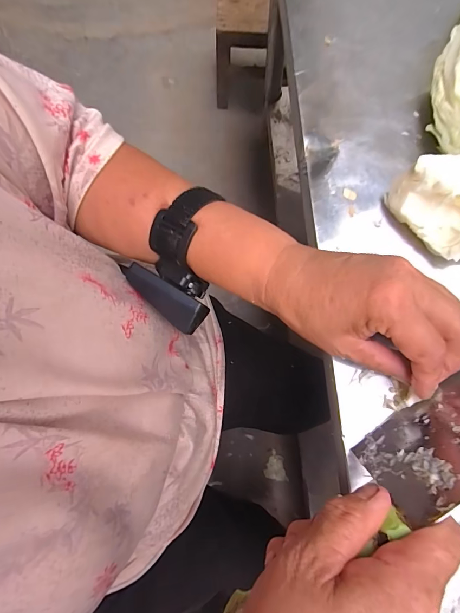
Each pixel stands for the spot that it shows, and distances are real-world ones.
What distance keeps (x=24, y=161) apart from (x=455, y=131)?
0.980ft

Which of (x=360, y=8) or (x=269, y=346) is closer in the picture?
(x=360, y=8)

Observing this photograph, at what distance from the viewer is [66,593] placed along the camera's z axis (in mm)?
214

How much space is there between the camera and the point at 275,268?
0.234 m

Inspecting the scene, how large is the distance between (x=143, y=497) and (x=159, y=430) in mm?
58

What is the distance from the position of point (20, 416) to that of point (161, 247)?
0.146 meters

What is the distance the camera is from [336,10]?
1.041 feet

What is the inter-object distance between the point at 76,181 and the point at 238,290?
0.148 metres

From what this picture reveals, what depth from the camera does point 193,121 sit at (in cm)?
127.5

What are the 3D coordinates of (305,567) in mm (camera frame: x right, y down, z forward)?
(33, 113, 140)

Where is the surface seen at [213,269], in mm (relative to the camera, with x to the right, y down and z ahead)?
(-12, -25, 252)

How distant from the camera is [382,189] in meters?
0.279

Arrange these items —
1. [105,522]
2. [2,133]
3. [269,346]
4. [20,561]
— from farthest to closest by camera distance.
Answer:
[269,346]
[105,522]
[2,133]
[20,561]

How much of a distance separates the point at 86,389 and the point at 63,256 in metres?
0.093

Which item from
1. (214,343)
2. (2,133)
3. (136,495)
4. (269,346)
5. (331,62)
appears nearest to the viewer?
(2,133)

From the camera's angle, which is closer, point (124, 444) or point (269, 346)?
point (124, 444)

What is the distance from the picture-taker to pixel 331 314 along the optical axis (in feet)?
0.696

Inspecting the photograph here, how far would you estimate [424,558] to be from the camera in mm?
138

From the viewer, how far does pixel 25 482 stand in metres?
0.189

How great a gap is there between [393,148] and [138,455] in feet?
1.070

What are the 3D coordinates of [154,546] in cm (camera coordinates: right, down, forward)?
(-8.2, 26.2, 35.5)

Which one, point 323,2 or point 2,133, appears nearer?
point 2,133

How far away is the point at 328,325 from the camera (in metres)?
0.216
